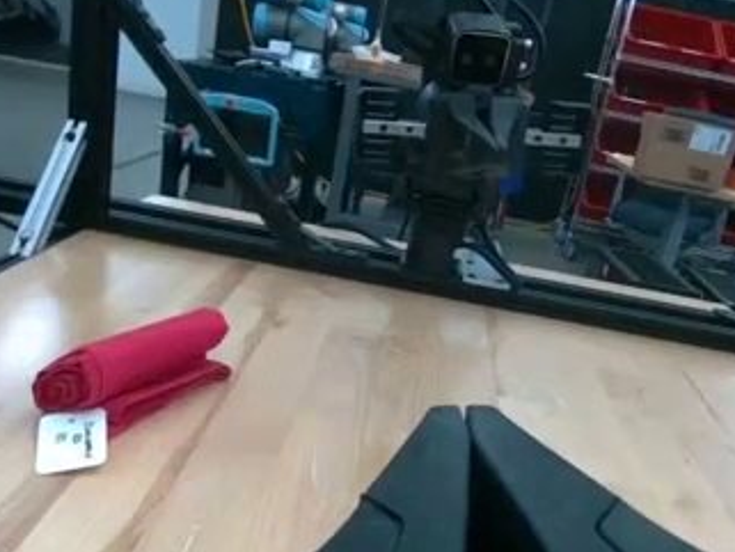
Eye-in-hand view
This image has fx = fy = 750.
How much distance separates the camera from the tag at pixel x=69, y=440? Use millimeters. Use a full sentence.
Along the camera's viewing axis, the tag at pixel x=69, y=440 is 375 millimeters out.

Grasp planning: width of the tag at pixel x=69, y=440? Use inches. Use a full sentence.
From the image, the width of the tag at pixel x=69, y=440 is estimated at 1.3 inches.

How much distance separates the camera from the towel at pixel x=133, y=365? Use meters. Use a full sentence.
The distance from the camera to the towel at pixel x=133, y=365 is 0.424 meters.

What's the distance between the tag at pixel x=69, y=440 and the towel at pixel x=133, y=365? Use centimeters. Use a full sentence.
In the real scene, the tag at pixel x=69, y=440 and the towel at pixel x=133, y=365 are separated by 6.2 centimeters, point to point.

